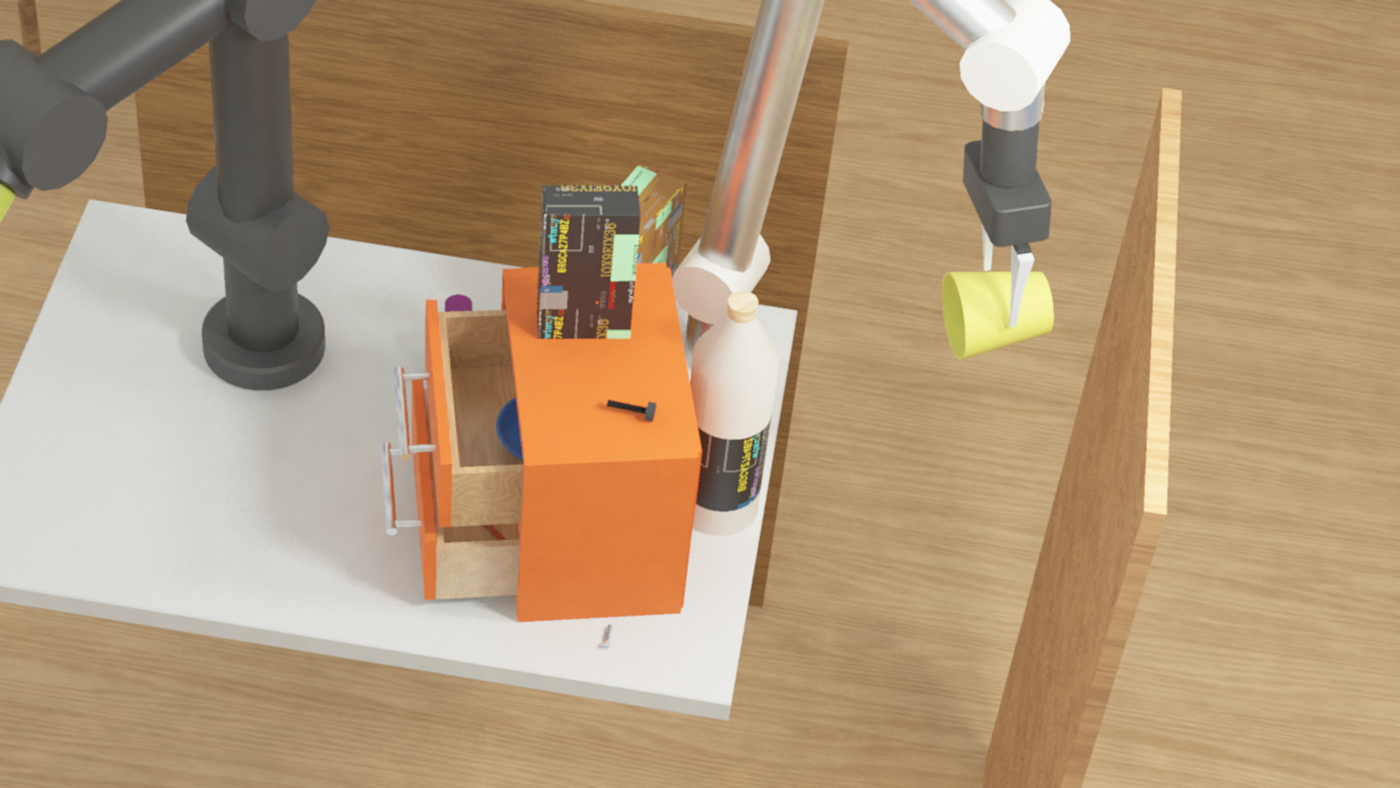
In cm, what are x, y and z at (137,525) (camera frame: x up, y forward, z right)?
(-13.8, 289.9, -58.9)

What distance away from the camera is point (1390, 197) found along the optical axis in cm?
463.7

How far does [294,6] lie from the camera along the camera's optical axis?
269.3 cm

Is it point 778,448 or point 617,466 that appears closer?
point 617,466

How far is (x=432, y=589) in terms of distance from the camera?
2829 millimetres

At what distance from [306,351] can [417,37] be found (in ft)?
1.463

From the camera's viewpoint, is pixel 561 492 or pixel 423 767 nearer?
pixel 561 492

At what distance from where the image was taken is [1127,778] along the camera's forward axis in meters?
3.784

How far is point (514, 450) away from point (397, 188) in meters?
0.723

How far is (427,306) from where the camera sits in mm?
2831

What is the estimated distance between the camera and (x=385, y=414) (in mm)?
3032

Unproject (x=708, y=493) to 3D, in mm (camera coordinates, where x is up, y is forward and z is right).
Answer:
(-104, 2904, 9)

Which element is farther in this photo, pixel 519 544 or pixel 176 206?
pixel 176 206

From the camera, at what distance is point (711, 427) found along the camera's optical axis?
111.48 inches

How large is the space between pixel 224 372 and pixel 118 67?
1.651 ft

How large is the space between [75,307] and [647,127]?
2.316ft

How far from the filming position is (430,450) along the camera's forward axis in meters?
2.761
